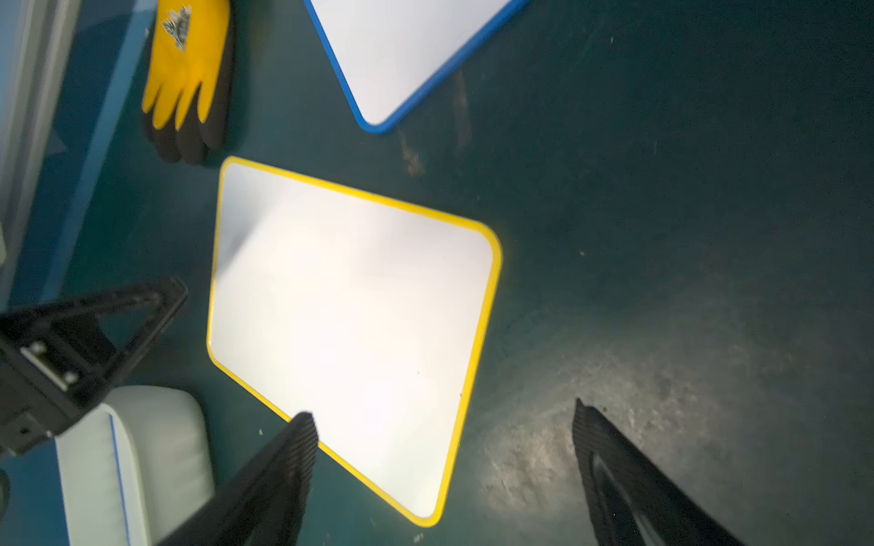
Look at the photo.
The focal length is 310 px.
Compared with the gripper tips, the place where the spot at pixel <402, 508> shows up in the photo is lower.
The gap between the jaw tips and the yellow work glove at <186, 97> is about 38.2 centimetres.
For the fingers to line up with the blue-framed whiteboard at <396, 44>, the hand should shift 3.1 centimetres left.
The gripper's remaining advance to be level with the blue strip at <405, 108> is 18.1 centimetres.
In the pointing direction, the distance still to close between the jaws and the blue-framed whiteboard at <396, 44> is 20.2 centimetres.
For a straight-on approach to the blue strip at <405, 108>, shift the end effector 2.4 centimetres left and 8.0 centimetres up.
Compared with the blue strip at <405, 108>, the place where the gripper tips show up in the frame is lower.
